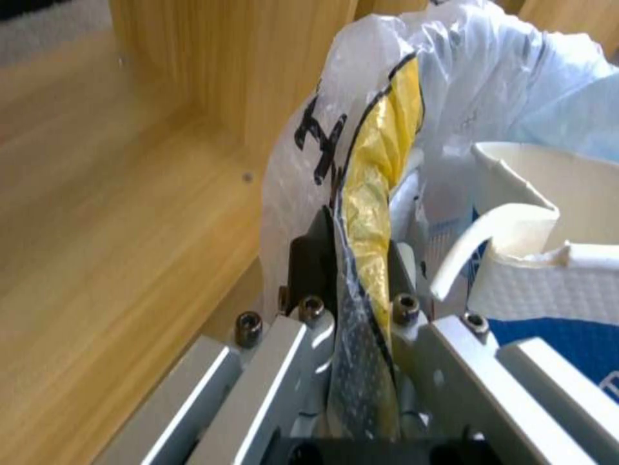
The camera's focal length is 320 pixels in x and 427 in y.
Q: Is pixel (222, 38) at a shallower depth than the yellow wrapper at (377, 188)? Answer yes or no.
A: No
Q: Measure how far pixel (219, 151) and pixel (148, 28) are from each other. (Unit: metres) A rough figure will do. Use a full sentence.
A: Pixel (219, 151) and pixel (148, 28) sit about 0.18 m from each other.
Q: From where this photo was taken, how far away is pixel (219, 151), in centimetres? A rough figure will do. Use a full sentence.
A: The distance from the camera to pixel (219, 151) is 43 cm.
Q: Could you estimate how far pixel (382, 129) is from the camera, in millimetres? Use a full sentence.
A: Pixel (382, 129) appears at a camera distance of 121 mm.
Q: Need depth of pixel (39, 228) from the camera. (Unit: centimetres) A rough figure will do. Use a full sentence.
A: The range from the camera to pixel (39, 228) is 33 cm.
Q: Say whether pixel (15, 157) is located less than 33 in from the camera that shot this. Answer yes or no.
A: Yes
